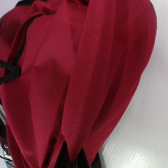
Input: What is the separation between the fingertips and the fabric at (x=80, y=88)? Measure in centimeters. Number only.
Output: 5.1
